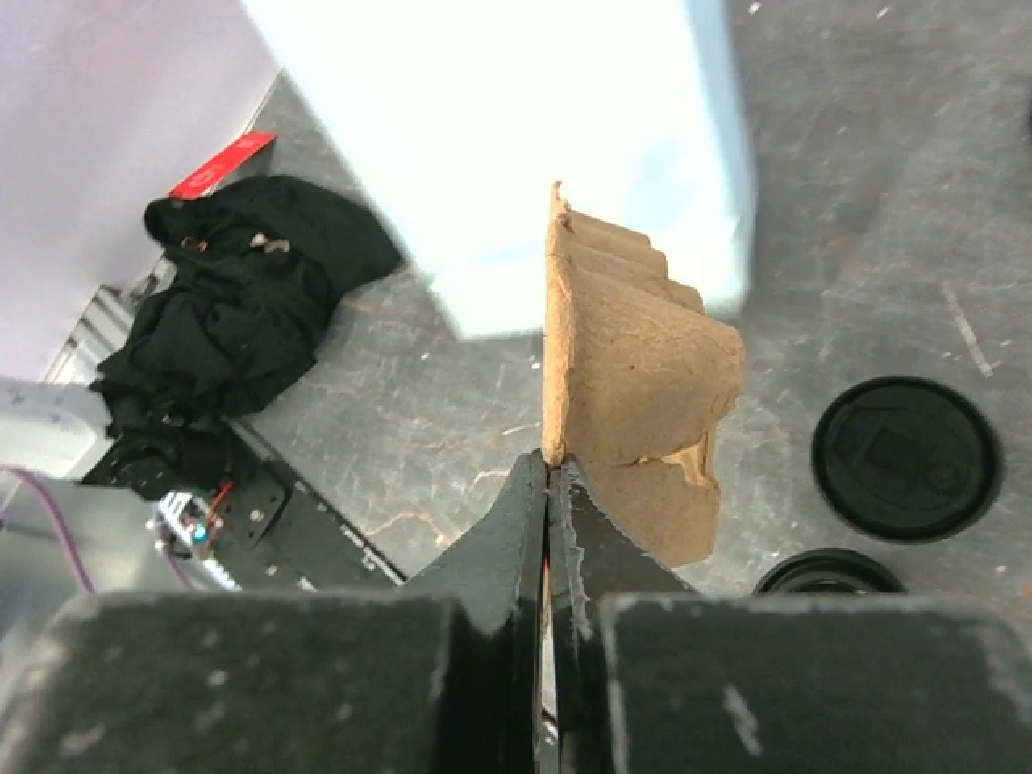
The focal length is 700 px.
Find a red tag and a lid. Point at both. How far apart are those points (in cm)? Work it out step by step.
Red tag: at (200, 181), depth ≈ 72.0 cm
Lid: at (903, 444), depth ≈ 35.0 cm
Offset across the image ≈ 59.7 cm
Depth offset = 72.0 − 35.0 = 37.0 cm
Total distance = √(offset across the image² + depth offset²) = √(59.7² + 37.0²) = 70.2 cm
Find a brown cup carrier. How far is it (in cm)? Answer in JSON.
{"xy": [642, 355], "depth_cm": 14.7}
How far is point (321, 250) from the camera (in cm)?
64.8
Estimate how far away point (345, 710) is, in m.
0.030
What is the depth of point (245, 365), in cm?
64.5
